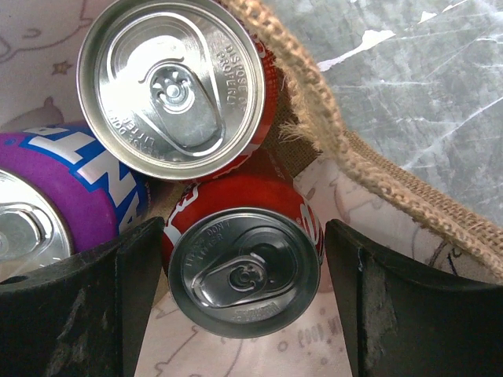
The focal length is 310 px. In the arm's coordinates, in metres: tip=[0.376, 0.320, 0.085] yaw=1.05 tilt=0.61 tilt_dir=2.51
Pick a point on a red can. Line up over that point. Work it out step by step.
Red can: at (245, 275)
Spot straight below the gripper: (251, 221)
Error right in the picture ≈ -0.004 m
Error up in the picture ≈ -0.002 m
Picture right, in the arm's axes = (cos(yaw), sin(yaw)) = (cos(1.05), sin(1.05)) = (0.498, 0.867)
Picture up, in the arm's axes = (-sin(yaw), cos(yaw)) = (-0.867, 0.498)
Move = error right × picture right + error up × picture up = -0.004 × (0.498, 0.867) + (-0.002) × (-0.867, 0.498) = (0.000, -0.004) m
Target = tip + move = (0.376, 0.320) + (0.000, -0.004) = (0.376, 0.316) m
Length of the move = √(0.000² + (-0.004)²) = 0.004 m
Lined up to begin with (within 0.02 m)? 0.004 < 0.02, so yes
